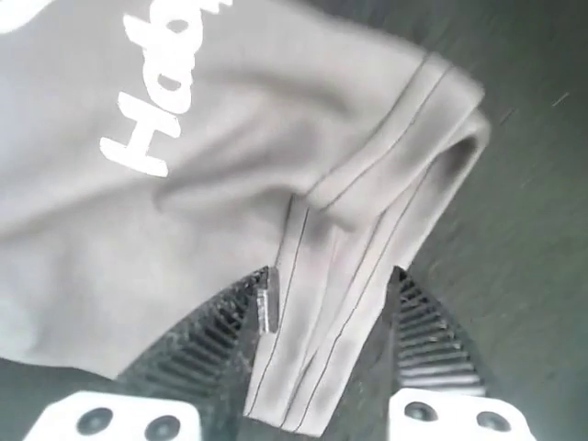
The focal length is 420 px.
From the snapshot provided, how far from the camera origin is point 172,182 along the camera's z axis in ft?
0.56

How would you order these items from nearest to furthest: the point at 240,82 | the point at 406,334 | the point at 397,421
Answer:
the point at 397,421 < the point at 406,334 < the point at 240,82

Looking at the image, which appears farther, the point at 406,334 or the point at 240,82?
the point at 240,82

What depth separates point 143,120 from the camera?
0.17 meters

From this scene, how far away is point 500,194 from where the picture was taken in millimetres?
191

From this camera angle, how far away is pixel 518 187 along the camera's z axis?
0.626 ft

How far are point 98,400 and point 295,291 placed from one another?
10.7cm

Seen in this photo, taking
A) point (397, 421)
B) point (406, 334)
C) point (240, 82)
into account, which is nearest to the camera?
point (397, 421)

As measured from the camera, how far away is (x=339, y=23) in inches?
6.92

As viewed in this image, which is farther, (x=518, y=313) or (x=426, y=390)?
(x=518, y=313)

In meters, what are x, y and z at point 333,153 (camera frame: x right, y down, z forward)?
(0.017, -0.024, 0.166)

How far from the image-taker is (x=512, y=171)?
0.622ft

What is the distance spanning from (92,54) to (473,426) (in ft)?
0.57

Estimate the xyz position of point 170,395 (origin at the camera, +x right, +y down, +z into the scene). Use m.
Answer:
(-0.024, 0.036, 0.083)

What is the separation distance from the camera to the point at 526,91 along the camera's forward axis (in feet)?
0.60

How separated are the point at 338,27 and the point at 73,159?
0.12 m

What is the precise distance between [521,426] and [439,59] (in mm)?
150

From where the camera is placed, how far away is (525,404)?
0.21m

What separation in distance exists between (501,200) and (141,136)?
0.16 meters

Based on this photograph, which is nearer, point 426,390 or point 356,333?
point 426,390

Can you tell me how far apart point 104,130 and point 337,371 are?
0.14 metres

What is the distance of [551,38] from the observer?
0.590 ft

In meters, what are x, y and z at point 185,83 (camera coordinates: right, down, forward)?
(-0.041, -0.051, 0.165)
